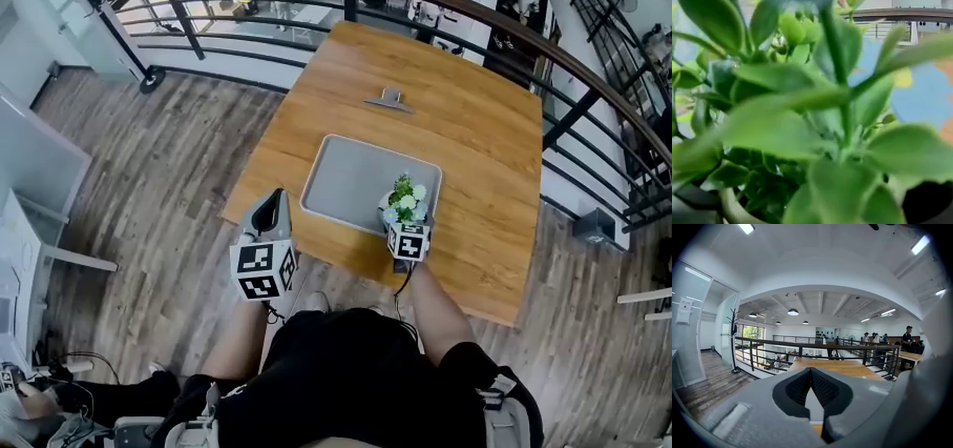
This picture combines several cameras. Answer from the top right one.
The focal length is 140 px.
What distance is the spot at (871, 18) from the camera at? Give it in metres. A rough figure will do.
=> 0.75 m.
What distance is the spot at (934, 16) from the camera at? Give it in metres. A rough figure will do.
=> 0.53 m.
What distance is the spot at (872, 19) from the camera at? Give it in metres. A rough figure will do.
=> 0.75 m.
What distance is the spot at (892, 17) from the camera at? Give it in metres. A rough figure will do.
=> 0.68 m.
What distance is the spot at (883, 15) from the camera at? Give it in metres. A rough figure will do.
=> 0.69 m.
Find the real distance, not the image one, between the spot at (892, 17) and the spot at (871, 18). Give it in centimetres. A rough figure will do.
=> 14 cm.
